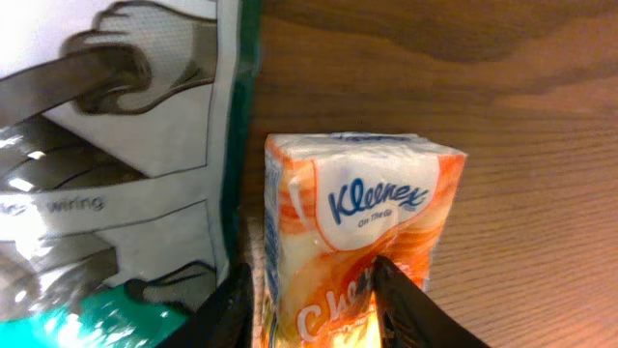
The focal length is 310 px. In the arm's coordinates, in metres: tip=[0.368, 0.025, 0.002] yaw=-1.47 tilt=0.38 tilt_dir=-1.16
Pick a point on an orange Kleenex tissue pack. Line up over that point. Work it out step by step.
Orange Kleenex tissue pack: pixel (357, 222)
Where the gripper would land: (305, 287)
Gap right in the image ≈ 0.008 m
Gap up in the image ≈ 0.027 m
Image right, in the arm's axes = (cos(yaw), sin(yaw)) = (cos(-1.47), sin(-1.47)) = (0.101, -0.995)
Image up, in the arm's axes = (-sin(yaw), cos(yaw)) = (0.995, 0.101)
Move = gap right · image right + gap up · image up = 0.008 · (0.101, -0.995) + 0.027 · (0.995, 0.101) = (0.028, -0.005) m
Target = tip + move = (0.368, 0.025) + (0.028, -0.005) = (0.396, 0.020) m
Distance to move = √(0.028² + (-0.005)²) = 0.028 m
Lined up already (within 0.02 m)? 0.028 ≥ 0.02, so no
